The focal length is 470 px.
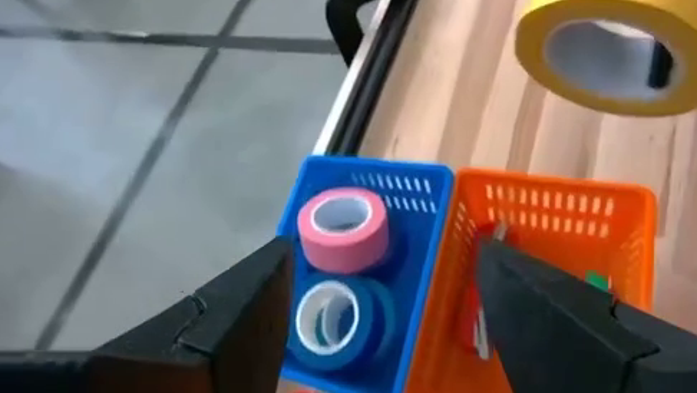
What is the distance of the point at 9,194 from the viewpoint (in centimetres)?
205.7

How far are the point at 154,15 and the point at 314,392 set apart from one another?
246.2 cm

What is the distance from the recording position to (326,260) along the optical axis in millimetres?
300

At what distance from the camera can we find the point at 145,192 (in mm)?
1735

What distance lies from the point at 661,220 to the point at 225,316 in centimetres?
31.9

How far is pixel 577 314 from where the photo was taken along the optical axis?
0.069m

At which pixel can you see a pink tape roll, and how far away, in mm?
(344, 224), 329 mm

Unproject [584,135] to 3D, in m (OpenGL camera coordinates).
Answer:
(0.176, 0.046, -0.344)

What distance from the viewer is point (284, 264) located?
93mm

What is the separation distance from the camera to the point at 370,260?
12.03 inches

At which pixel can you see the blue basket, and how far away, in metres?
(423, 191), 0.328 metres

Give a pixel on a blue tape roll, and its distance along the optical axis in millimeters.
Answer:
(326, 316), 295 millimeters

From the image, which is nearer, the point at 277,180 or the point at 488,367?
the point at 488,367

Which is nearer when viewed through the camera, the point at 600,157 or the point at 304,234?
the point at 304,234

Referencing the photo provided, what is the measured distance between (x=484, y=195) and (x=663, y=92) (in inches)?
6.83

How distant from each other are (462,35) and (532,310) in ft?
1.294

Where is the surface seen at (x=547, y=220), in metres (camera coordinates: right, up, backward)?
(0.131, -0.015, -0.305)

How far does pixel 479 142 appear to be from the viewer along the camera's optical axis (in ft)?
1.220

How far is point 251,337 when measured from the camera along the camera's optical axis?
0.245ft

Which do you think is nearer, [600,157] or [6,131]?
[600,157]
